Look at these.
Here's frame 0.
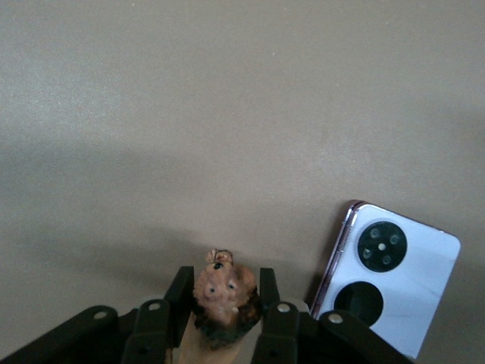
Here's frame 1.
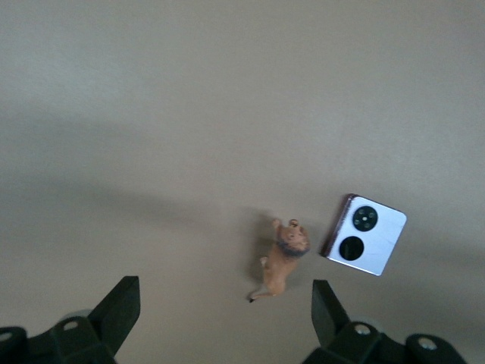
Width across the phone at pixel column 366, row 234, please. Roughly 0.076 meters.
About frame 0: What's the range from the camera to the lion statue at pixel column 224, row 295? The camera is 0.125 meters from the lion statue at pixel column 224, row 295.
